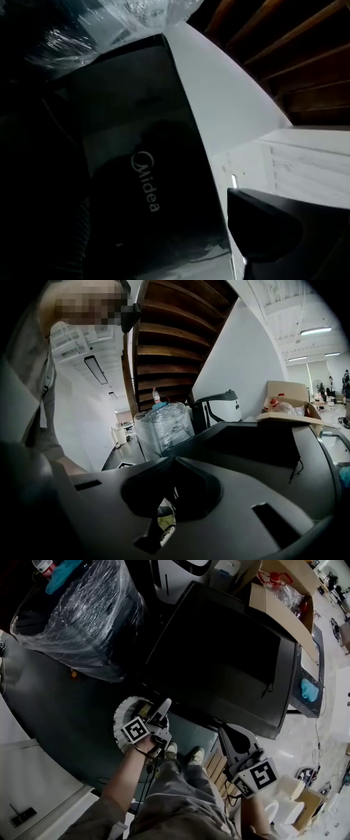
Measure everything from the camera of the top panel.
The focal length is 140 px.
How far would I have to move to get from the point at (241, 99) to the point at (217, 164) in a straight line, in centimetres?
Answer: About 310.8 centimetres apart.
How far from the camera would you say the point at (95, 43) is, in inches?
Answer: Its depth is about 15.4 inches.
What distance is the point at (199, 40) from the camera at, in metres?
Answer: I'd estimate 1.385 metres.
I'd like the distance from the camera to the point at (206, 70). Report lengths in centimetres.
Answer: Depth: 144.6 centimetres.
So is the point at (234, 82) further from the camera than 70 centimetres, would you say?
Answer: Yes.
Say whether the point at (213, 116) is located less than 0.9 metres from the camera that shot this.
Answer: No.
